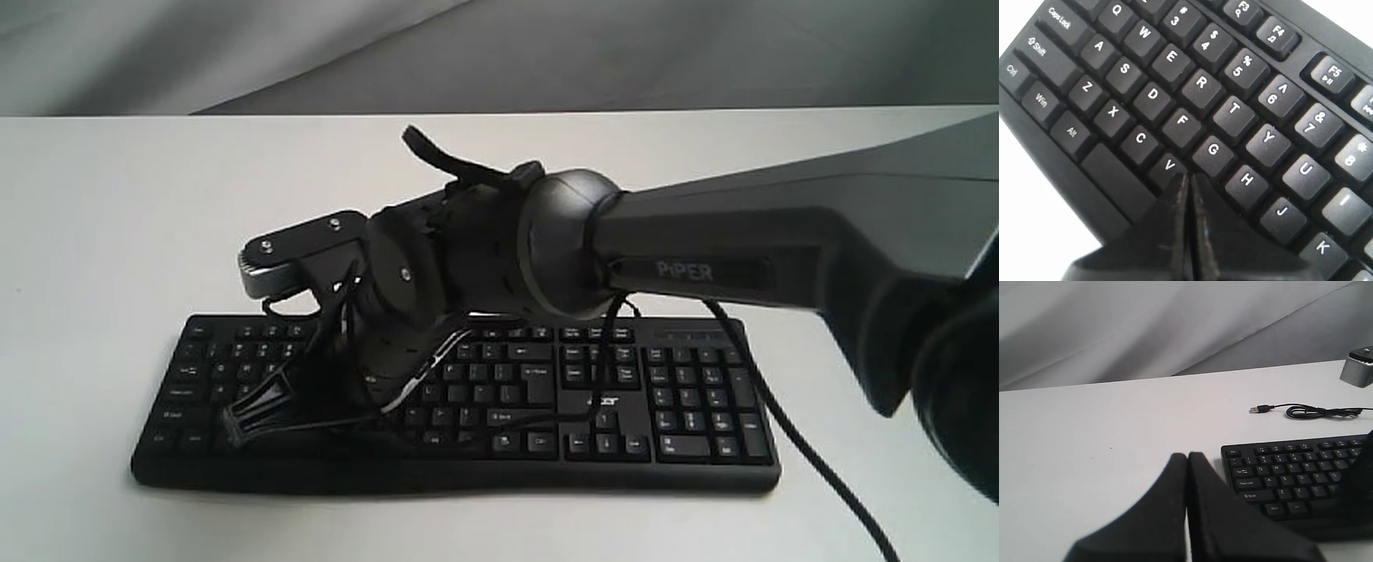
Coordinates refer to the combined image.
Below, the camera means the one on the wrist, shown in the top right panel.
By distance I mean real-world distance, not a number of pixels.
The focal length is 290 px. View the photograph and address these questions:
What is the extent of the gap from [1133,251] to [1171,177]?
0.069 m

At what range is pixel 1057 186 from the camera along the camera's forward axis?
0.149 m

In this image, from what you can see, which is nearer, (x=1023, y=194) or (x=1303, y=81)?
(x=1303, y=81)

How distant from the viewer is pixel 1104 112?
14.0 cm

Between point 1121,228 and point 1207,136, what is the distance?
2.36 inches

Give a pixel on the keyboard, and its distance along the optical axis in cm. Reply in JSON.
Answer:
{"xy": [1175, 64], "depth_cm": 13.4}

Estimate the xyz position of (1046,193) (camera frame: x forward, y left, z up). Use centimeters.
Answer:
(16.2, 7.8, -3.6)

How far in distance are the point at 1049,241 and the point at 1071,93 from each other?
3.23 inches

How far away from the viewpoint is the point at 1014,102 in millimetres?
157

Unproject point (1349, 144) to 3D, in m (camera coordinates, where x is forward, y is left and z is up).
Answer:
(0.115, -0.065, -0.006)

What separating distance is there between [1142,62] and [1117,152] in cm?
4.5

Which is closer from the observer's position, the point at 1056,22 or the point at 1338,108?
the point at 1338,108

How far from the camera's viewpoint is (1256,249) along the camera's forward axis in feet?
0.205

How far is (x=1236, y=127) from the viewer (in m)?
0.125

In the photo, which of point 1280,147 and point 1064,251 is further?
point 1064,251

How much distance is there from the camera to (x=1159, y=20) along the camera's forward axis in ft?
0.458

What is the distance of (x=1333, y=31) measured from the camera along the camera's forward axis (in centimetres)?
12.3

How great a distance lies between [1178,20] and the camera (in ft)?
0.444
